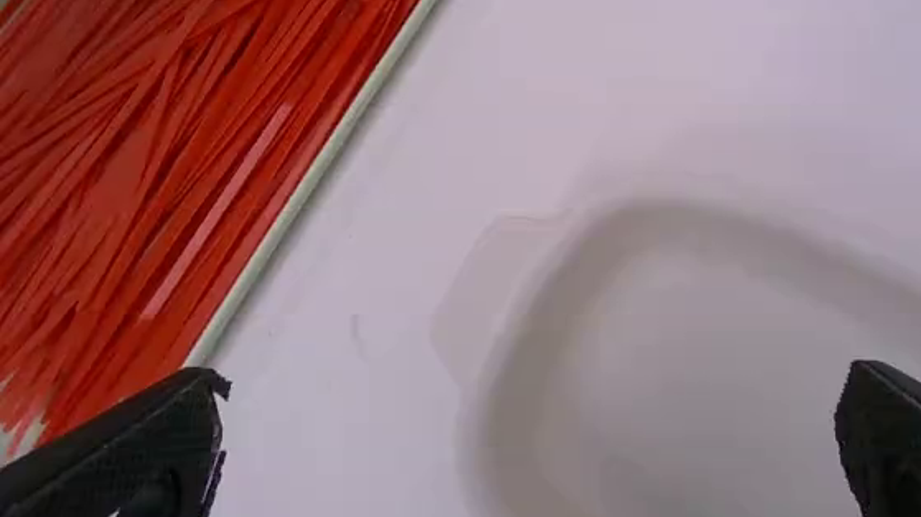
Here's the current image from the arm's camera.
Q: Tell me the sideways distance I'd have to cover to line up with the white dish near (691, 372).
A: To be in line with the white dish near (691, 372), the fingertips should slide 5.9 cm to the right.
Q: The white dish near (691, 372): still ahead of the fingertips after they advance 6 cm in the direction they face? Answer yes or no.
A: yes
